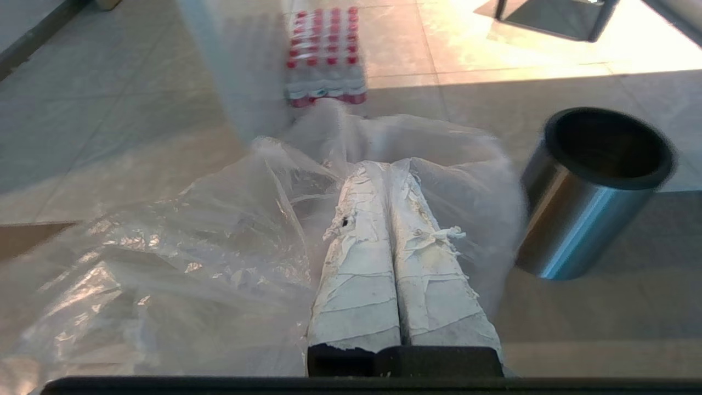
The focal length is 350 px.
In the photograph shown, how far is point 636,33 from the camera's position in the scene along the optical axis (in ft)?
4.690

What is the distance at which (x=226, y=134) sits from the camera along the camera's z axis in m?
1.186

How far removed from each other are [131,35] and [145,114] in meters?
0.732

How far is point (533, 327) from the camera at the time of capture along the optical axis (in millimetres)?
721

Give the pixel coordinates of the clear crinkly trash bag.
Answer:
(220, 247)

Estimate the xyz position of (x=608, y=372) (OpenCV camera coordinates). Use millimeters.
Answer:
(470, 317, 638)

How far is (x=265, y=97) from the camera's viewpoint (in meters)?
0.894

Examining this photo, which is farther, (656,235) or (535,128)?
(535,128)

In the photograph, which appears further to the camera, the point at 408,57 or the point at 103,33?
the point at 103,33

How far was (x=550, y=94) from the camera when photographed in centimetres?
120.1

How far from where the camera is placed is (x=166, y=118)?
1280 millimetres

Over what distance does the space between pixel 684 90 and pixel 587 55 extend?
1.080 ft

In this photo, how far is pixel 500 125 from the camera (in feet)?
3.659

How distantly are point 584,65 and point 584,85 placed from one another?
0.142 m

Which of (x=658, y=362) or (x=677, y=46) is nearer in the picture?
(x=658, y=362)

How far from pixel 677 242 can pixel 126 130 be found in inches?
65.27

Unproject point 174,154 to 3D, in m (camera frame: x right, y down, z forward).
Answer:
(-0.578, -0.146, 1.147)

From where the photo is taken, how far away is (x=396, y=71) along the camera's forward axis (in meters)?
1.353
